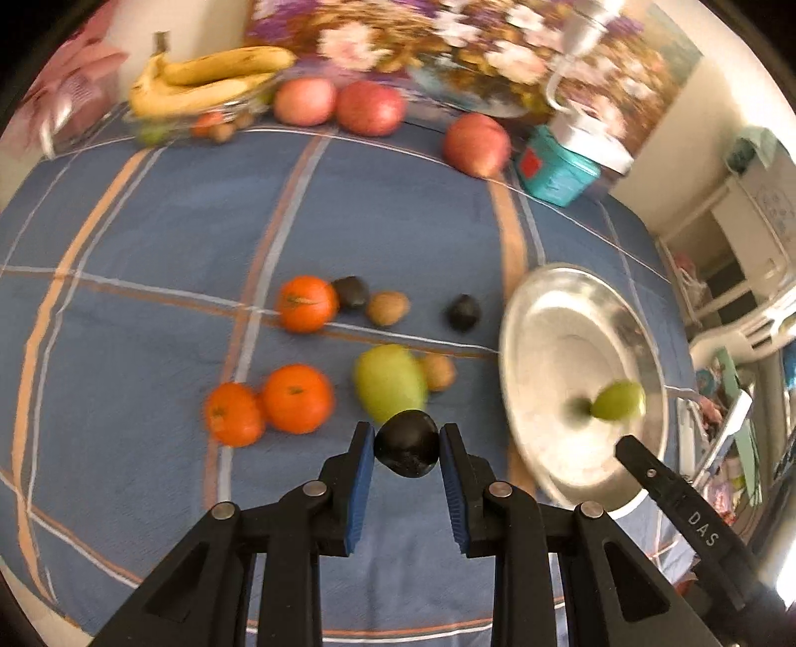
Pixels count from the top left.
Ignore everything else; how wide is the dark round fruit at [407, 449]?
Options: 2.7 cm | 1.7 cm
2.7 cm
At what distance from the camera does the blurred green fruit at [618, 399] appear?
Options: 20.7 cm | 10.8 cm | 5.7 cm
20.7 cm
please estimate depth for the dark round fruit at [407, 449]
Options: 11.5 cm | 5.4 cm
11.5 cm
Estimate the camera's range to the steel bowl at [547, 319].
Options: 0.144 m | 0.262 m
0.262 m
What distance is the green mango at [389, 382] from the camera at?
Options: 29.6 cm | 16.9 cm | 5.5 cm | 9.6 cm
16.9 cm
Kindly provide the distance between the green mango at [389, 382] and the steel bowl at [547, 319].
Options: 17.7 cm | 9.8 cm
17.7 cm
